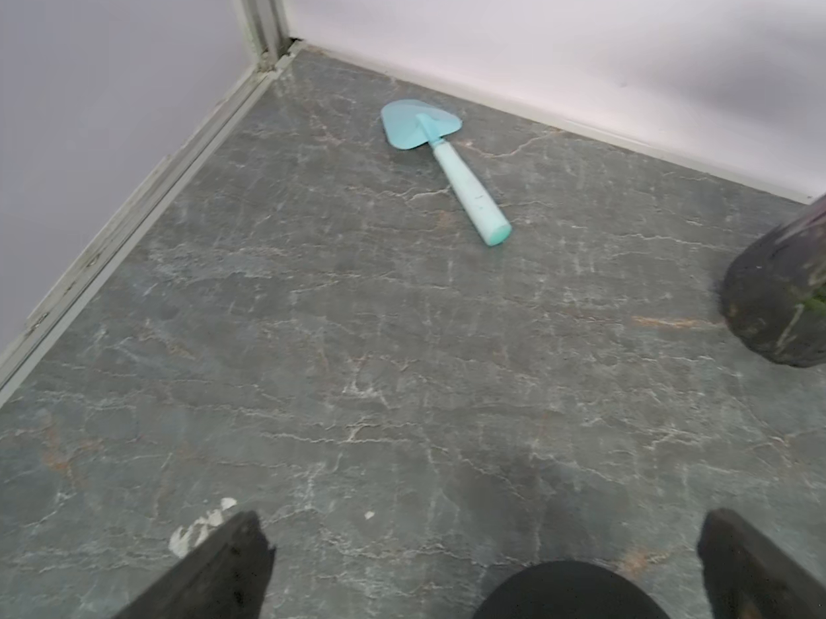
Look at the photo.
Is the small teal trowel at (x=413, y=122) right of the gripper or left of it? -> left
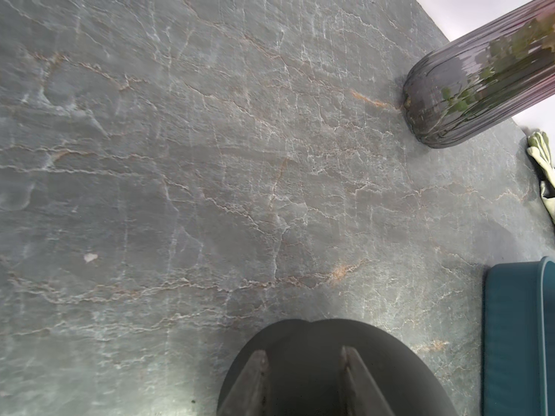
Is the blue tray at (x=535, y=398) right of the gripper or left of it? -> right
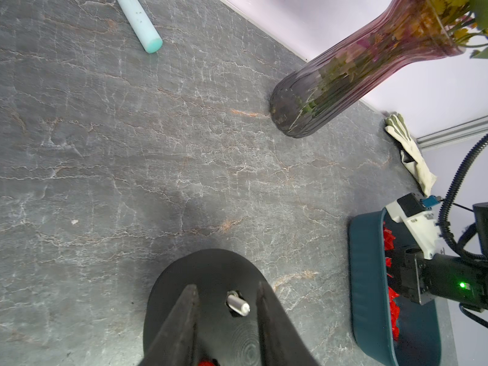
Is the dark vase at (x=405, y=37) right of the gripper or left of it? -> right
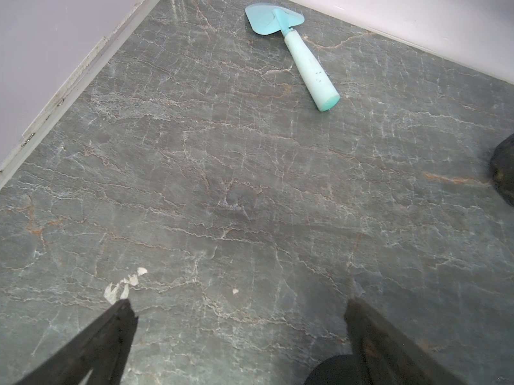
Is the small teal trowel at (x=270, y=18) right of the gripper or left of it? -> right
